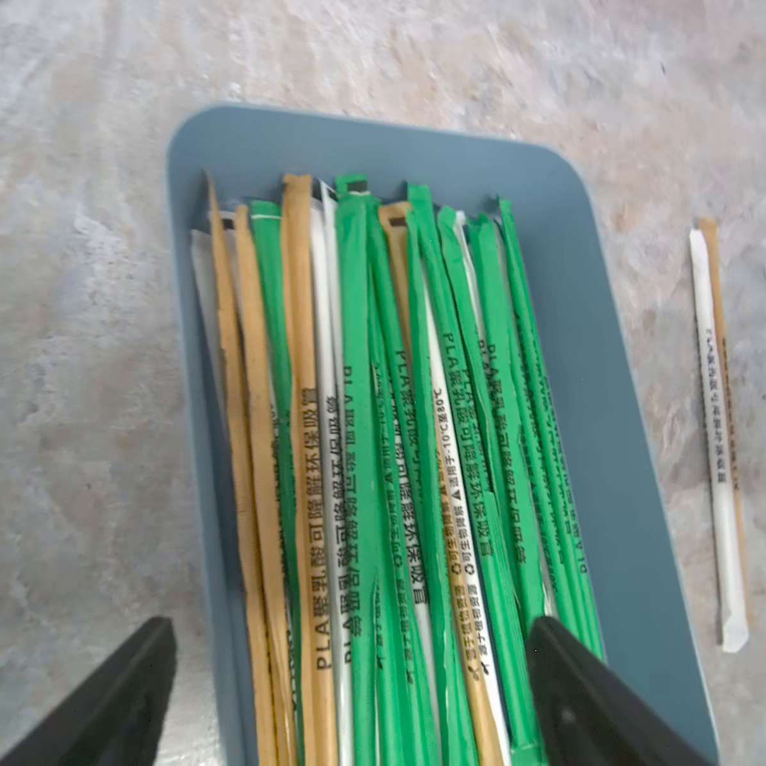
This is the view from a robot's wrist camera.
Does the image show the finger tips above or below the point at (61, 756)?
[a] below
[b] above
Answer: b
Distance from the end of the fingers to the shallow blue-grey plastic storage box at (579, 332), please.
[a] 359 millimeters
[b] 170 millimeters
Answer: b
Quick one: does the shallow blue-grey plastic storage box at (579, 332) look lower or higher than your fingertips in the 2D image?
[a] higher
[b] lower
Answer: a
